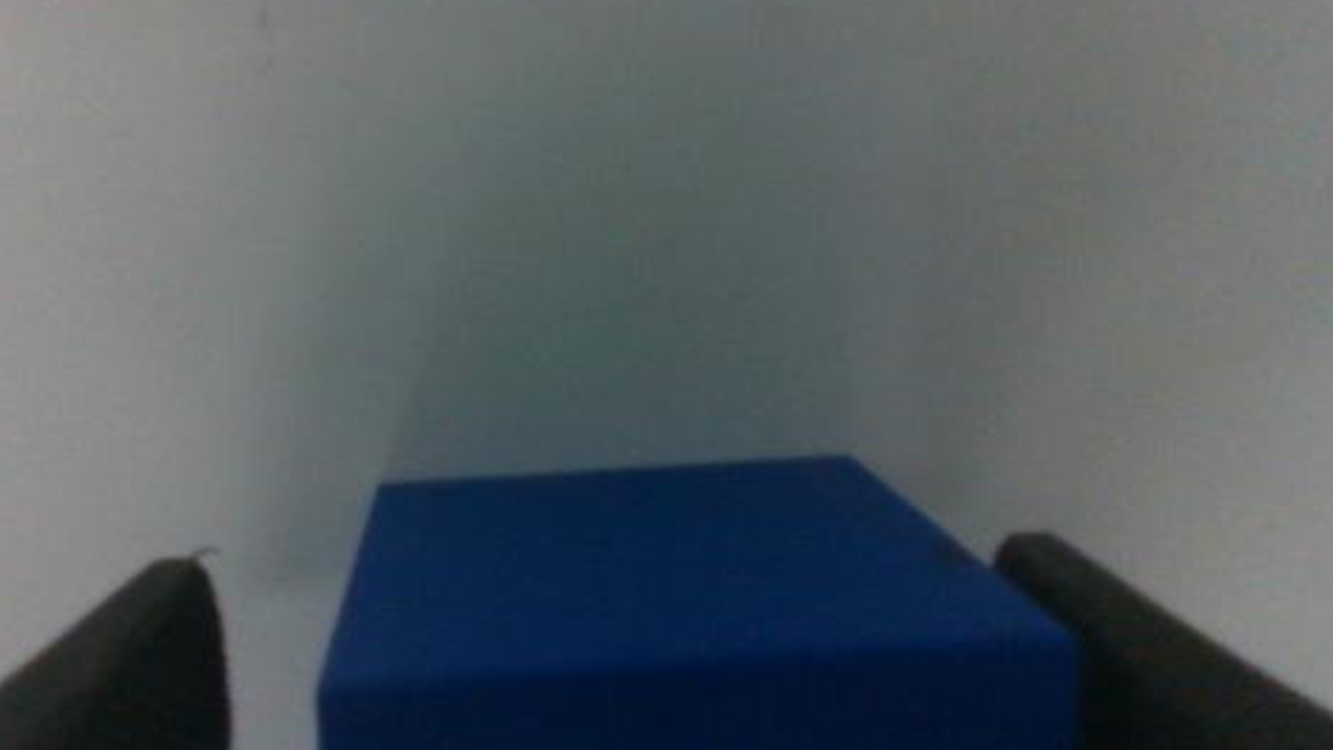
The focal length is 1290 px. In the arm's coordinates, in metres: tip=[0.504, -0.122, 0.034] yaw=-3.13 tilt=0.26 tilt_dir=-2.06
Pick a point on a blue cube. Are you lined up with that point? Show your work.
Blue cube: at (692, 637)
Where the gripper would land: (604, 648)
Offset right in the image ≈ 0.004 m
Offset up in the image ≈ 0.008 m
Image right, in the arm's axes = (cos(yaw), sin(yaw)) = (cos(-3.13), sin(-3.13)) = (-1.000, -0.012)
Image up, in the arm's axes = (-sin(yaw), cos(yaw)) = (0.012, -1.000)
Move = offset right × image right + offset up × image up = 0.004 × (-1.000, -0.012) + 0.008 × (0.012, -1.000) = (-0.004, -0.008) m
Goal = tip + move = (0.504, -0.122) + (-0.004, -0.008) = (0.500, -0.130) m
Length of the move = √((-0.004)² + (-0.008)²) = 0.009 m
Lined up (within 0.02 m)? 0.009 < 0.02, so yes
